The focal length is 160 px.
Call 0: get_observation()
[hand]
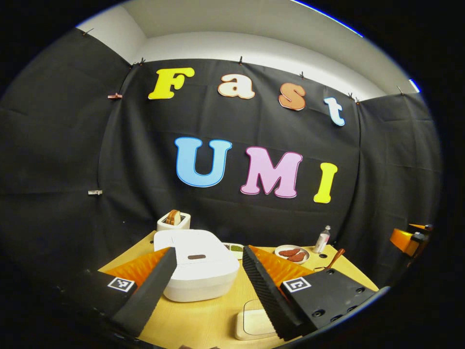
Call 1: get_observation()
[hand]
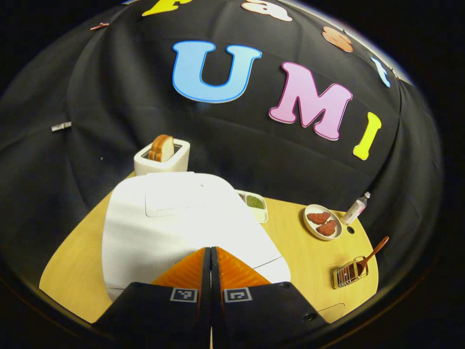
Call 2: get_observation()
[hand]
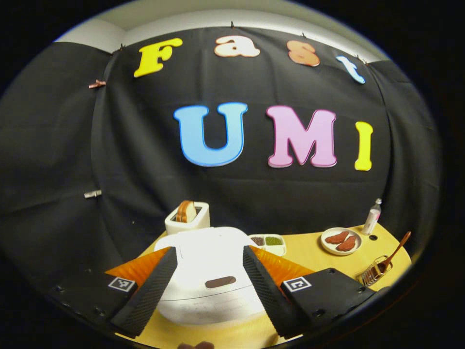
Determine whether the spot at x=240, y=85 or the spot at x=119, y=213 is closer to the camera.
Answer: spot at x=240, y=85
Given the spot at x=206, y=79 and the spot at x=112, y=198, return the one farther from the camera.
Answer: spot at x=112, y=198
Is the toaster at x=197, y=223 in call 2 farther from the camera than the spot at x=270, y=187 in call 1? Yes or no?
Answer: No
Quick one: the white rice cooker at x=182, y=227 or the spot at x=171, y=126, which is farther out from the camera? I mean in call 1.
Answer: spot at x=171, y=126
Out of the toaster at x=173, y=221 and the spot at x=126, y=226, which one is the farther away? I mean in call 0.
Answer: spot at x=126, y=226
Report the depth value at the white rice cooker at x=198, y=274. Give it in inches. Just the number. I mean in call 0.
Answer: 11.4
